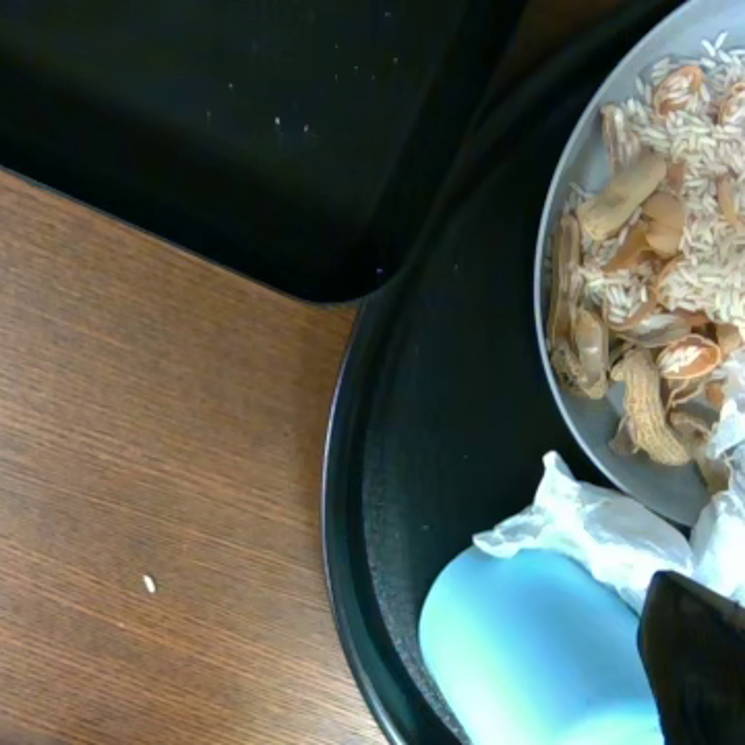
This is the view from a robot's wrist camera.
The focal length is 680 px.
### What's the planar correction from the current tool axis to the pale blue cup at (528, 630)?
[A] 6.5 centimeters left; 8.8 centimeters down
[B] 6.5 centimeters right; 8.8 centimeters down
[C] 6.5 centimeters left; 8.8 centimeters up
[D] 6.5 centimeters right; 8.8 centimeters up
[B]

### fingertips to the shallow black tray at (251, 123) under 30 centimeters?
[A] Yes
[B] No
[A]

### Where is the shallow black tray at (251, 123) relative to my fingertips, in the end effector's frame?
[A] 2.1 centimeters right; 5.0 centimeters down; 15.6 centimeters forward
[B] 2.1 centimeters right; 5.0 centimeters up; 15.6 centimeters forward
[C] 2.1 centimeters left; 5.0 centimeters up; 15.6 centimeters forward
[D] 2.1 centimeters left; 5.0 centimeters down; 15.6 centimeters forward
[C]

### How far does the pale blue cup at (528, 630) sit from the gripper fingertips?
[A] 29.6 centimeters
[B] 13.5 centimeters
[B]

